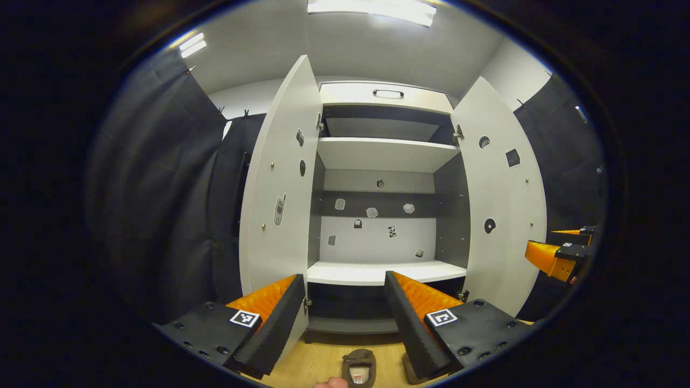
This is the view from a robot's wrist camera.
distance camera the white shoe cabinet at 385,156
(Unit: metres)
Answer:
0.579
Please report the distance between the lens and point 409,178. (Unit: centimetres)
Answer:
72.1
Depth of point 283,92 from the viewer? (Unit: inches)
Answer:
9.1
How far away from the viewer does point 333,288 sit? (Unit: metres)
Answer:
0.601
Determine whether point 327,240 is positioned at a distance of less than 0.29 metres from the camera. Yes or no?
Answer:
No
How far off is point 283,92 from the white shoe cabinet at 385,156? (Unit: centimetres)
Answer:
43.0
